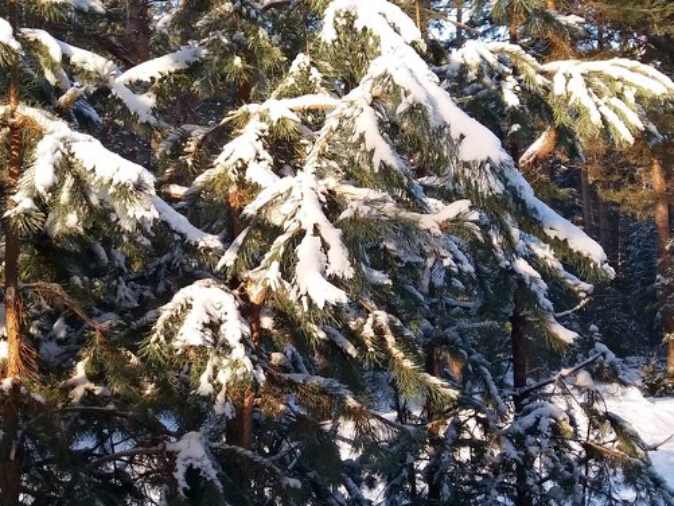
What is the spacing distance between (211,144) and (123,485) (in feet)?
6.84

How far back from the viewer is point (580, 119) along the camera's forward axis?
6843mm

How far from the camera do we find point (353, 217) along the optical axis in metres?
4.79

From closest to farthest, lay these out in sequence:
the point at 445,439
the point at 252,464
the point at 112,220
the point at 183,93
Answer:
the point at 112,220, the point at 252,464, the point at 183,93, the point at 445,439

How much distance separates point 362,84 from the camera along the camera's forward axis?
14.8ft

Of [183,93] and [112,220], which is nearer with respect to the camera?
[112,220]

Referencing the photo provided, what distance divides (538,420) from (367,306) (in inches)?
136

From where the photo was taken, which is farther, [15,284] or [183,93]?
[183,93]

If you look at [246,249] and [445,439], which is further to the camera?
[445,439]

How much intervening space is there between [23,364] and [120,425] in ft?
2.68

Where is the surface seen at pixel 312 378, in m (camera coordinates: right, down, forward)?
(-0.13, 0.63, 5.23)

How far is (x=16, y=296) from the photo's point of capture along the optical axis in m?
4.45

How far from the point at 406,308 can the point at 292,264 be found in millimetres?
1788

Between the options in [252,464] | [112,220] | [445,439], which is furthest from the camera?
[445,439]

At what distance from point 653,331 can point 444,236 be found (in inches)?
1325

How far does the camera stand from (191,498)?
5014mm

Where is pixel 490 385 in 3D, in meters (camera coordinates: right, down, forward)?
(1.18, 1.03, 8.30)

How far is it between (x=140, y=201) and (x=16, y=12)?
1336mm

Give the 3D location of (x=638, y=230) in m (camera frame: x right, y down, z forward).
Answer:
(11.45, -0.89, 41.27)

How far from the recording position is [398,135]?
504 centimetres

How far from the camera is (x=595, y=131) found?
22.2ft

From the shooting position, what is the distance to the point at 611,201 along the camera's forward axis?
2325 centimetres

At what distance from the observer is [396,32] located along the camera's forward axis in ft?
15.1
